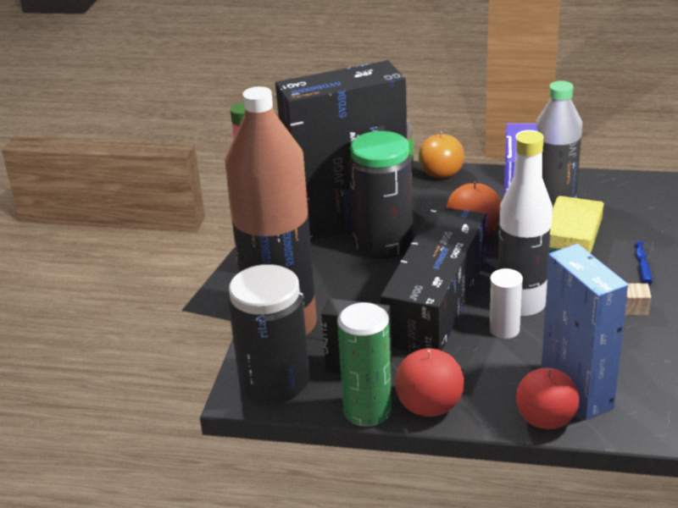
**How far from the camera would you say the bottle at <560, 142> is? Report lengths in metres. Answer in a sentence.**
The z-distance from the camera to the bottle at <560, 142> is 1.47 metres.

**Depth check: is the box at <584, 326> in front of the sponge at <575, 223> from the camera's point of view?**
yes

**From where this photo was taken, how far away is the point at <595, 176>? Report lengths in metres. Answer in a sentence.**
The point at <595, 176> is at a depth of 1.61 metres.

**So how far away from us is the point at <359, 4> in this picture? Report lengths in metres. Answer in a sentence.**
The depth of the point at <359, 4> is 4.11 metres.

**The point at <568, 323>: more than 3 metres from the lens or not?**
no

